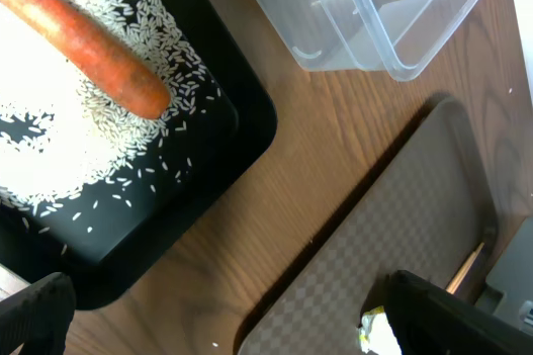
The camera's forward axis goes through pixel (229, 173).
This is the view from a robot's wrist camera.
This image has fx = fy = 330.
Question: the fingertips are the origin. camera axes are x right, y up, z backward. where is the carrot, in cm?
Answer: (-6.9, 9.8, -9.3)

